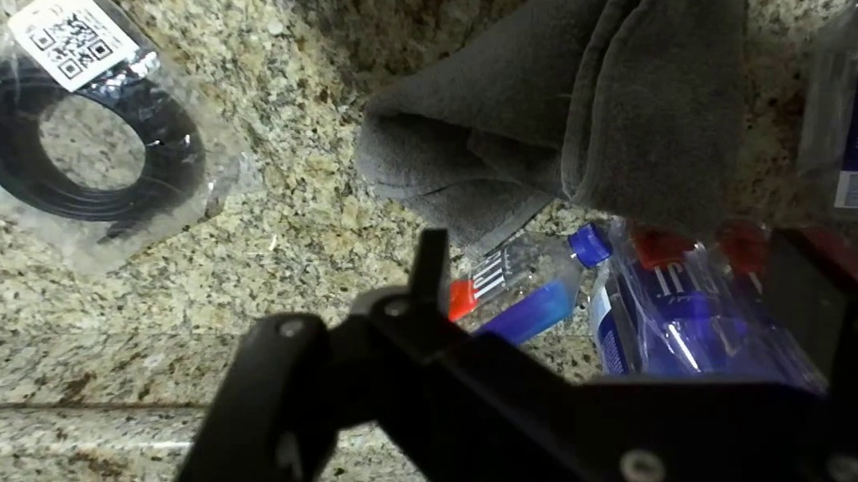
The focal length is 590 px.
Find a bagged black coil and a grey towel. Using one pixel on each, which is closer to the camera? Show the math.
Bagged black coil: pixel (91, 140), depth ≈ 41.3 cm
Grey towel: pixel (659, 108), depth ≈ 32.9 cm
Compare the depths: 32.9 < 41.3
Closer: grey towel
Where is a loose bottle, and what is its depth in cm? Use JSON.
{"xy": [531, 282], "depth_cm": 46.8}
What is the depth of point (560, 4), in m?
0.32
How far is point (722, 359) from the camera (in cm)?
35.1
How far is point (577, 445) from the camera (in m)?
0.07
